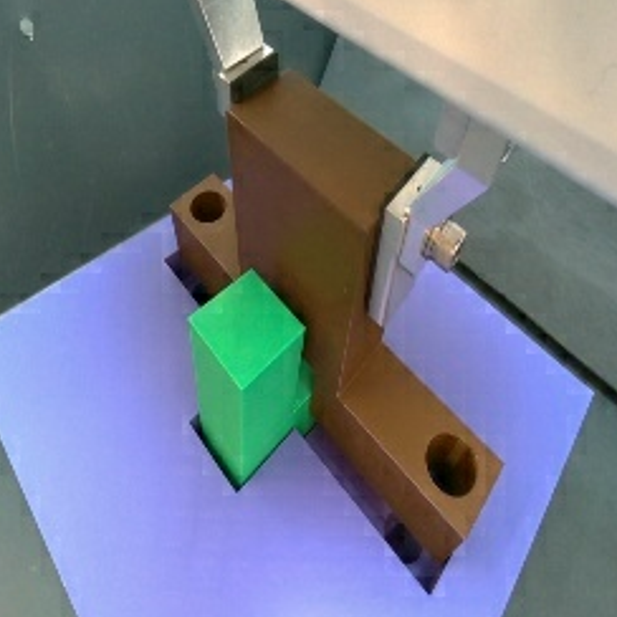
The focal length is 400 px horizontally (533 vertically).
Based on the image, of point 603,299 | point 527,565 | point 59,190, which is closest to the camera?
point 527,565

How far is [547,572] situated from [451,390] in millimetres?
98

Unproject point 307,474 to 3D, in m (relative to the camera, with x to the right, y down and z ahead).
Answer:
(-0.001, 0.054, 0.171)

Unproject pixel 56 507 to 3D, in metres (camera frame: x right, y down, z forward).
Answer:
(-0.099, 0.059, 0.150)

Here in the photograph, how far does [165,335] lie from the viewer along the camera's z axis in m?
0.199

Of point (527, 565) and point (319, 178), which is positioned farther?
point (527, 565)

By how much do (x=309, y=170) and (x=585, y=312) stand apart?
0.269 metres

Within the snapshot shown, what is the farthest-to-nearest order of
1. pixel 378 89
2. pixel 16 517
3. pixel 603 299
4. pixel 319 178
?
1. pixel 378 89
2. pixel 603 299
3. pixel 16 517
4. pixel 319 178

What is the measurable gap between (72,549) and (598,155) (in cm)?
17.8

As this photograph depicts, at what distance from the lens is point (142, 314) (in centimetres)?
20.3

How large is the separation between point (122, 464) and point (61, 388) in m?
0.043

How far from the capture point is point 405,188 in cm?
11.0

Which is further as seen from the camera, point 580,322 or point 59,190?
point 580,322

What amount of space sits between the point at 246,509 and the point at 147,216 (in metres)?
0.220

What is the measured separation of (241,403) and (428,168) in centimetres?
8.0

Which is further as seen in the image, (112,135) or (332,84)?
(332,84)

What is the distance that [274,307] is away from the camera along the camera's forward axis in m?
0.145

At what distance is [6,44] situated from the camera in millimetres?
221

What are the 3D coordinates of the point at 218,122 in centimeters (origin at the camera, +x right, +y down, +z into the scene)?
(-7.7, -11.9, 33.5)

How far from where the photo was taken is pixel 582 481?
9.84 inches

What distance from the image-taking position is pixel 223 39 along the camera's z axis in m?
0.127

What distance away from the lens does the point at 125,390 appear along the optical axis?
180 mm

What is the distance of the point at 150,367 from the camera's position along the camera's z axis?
188mm
